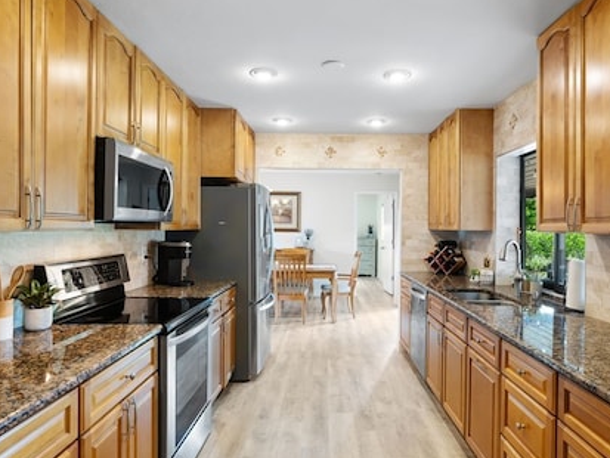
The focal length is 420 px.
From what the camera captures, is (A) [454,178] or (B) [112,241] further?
(A) [454,178]

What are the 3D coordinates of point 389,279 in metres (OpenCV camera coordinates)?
(1.67, 1.00, 8.01)

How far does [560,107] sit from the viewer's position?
6.43ft

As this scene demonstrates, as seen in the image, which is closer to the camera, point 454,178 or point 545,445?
point 545,445

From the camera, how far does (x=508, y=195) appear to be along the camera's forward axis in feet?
11.7

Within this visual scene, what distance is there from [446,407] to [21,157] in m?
2.68

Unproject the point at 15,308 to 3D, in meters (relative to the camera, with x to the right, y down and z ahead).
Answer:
(-1.24, 0.34, 1.91)

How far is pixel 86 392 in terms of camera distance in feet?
4.61

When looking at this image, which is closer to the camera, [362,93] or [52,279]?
[52,279]

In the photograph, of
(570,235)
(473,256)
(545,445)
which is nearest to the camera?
(545,445)

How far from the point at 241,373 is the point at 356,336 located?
187 centimetres

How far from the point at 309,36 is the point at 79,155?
1.33 m

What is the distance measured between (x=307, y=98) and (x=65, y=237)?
80.9 inches

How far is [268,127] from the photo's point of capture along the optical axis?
4.60 metres

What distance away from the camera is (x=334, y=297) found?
5857 millimetres

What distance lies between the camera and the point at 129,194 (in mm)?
2300

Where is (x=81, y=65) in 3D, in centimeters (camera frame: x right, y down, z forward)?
(-100, -74, 199)

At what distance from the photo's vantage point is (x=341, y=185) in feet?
29.4

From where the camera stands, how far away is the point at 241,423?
2887 millimetres

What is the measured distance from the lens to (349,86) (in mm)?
3133

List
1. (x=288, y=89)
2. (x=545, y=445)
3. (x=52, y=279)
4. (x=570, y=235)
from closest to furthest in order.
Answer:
(x=545, y=445) → (x=52, y=279) → (x=570, y=235) → (x=288, y=89)

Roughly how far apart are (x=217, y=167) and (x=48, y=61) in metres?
2.20

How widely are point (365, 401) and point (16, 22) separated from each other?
302cm
